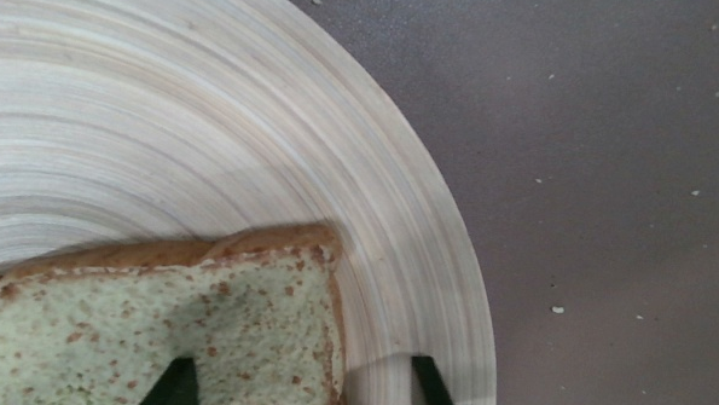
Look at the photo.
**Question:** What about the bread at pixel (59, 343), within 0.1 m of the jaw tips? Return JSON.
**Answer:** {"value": true}

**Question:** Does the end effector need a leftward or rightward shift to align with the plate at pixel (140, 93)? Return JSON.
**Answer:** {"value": "left"}

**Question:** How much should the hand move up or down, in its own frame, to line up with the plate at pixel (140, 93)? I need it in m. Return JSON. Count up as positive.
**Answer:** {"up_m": 0.094}

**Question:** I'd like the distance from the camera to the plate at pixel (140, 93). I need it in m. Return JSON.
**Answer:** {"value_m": 0.128}

